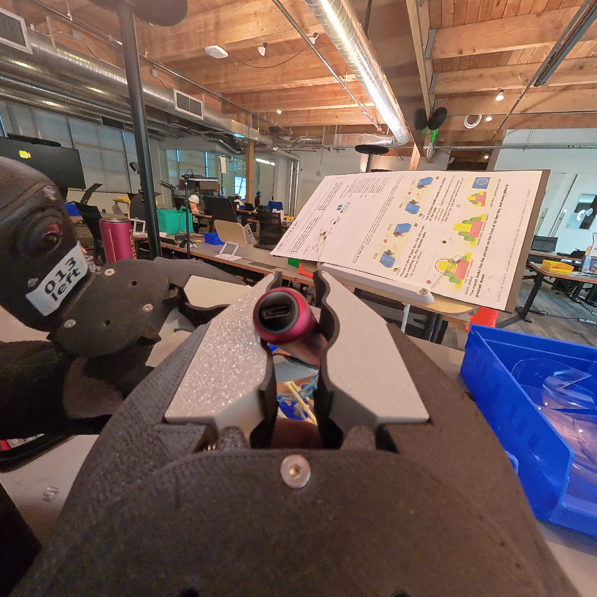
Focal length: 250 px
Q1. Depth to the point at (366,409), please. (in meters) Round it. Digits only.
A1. 0.06

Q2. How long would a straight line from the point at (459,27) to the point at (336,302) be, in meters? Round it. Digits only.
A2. 5.02

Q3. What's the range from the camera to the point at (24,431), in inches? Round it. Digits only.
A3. 7

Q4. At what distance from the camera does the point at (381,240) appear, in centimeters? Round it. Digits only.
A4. 47

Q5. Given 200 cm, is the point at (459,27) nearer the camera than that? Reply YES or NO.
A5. NO.

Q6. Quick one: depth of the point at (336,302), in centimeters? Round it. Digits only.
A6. 11

